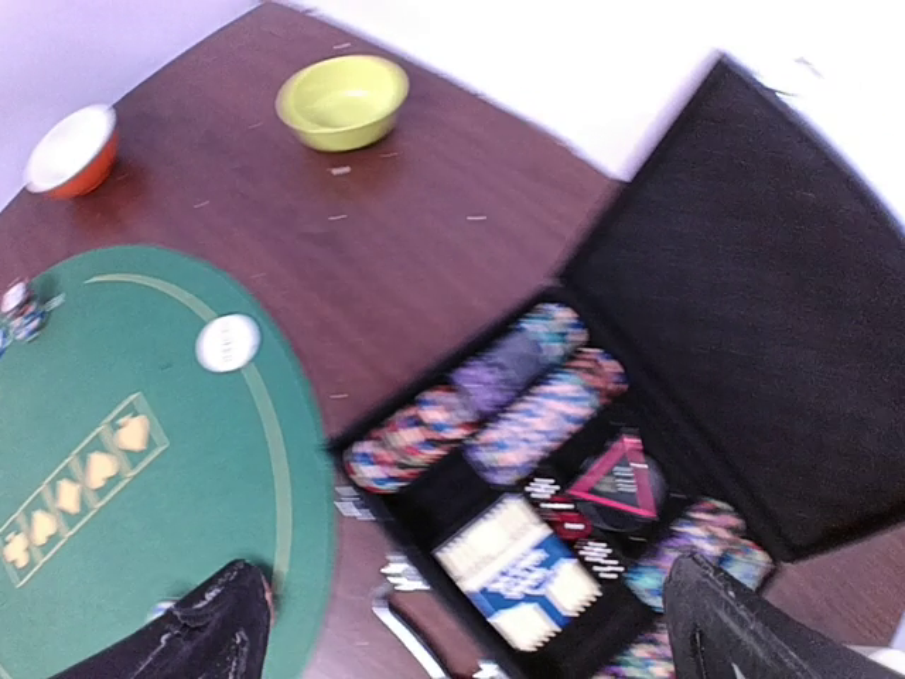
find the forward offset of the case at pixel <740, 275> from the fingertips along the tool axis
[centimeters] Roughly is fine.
18
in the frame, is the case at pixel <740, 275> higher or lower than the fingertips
higher
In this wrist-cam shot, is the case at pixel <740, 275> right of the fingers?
yes
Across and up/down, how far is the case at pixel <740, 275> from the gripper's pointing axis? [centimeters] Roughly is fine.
16 to the right; 2 up
